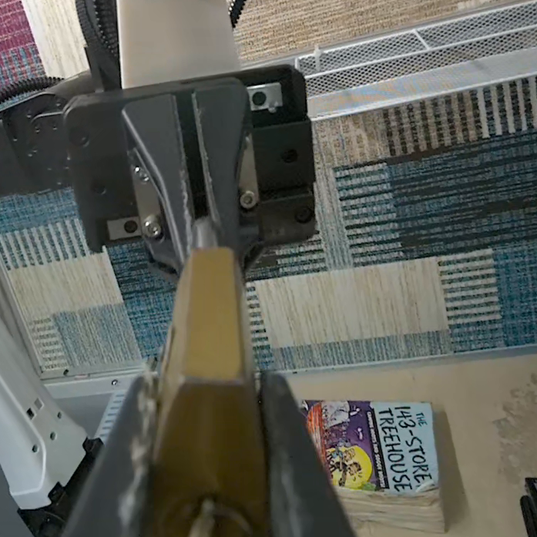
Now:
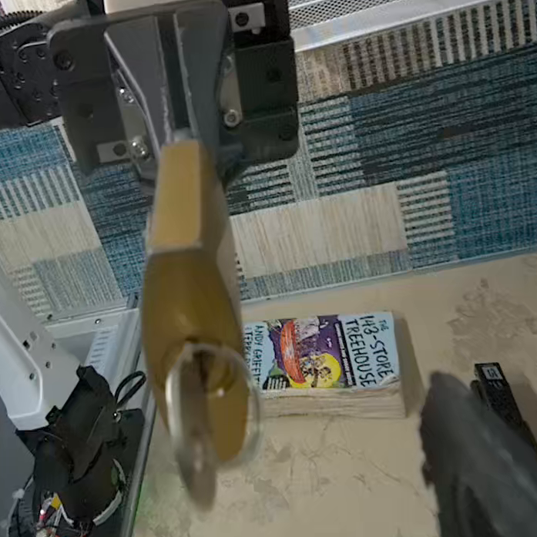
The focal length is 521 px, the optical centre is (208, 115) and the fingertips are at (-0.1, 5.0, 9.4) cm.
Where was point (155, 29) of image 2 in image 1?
[173, 109]
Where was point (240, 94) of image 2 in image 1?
[257, 174]
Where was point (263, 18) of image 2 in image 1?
[280, 98]
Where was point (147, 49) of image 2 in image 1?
[165, 129]
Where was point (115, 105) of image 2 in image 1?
[128, 182]
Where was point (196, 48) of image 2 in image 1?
[215, 131]
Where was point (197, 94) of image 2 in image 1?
[217, 179]
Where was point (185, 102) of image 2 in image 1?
[204, 187]
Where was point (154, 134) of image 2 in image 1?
[171, 216]
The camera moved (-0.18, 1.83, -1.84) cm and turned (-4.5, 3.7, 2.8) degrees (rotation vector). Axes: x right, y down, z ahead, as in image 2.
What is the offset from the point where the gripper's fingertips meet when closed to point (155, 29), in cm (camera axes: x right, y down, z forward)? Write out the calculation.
Same point in image 1: (173, 109)
Lens distortion: small, but non-square pixels can throw off triangulation
Depth by eye ≈ 19.4 cm
Right of the camera ≈ -2.0 cm
Down from the camera ≈ -3.0 cm
Offset = (right, down, depth) − fingertips = (-2.0, -3.0, 19.4) − (-0.1, 5.0, 9.4) = (-1.9, -8.0, 10.0) cm
Between the fingers? no
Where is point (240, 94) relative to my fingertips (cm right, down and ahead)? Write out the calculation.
Same point in image 1: (257, 174)
Lens distortion: small, but non-square pixels can throw off triangulation
Depth by eye ≈ 22.7 cm
Right of the camera = (x − centre x) × depth / focal length = (240 − 208) × 22.7 / 521 = 1.4 cm
Down from the camera = (y − centre y) × depth / focal length = (94 − 115) × 22.7 / 521 = -0.9 cm
Offset = (right, down, depth) − fingertips = (1.4, -0.9, 22.7) − (-0.1, 5.0, 9.4) = (1.5, -5.9, 13.3) cm
Between the fingers? no
